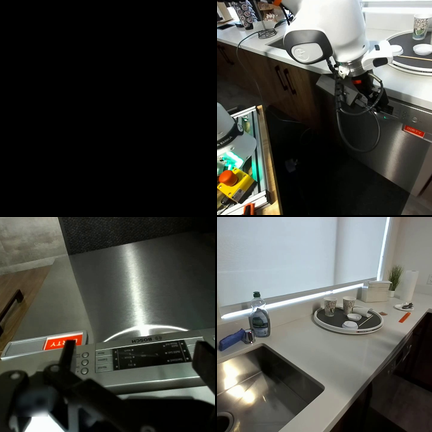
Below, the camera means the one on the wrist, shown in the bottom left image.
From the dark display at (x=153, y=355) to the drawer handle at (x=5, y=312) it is 43.0 cm.
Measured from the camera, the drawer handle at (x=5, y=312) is 60.4 cm away.
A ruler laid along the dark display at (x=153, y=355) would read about 12.1 cm.
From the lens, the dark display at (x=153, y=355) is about 35.5 cm away.
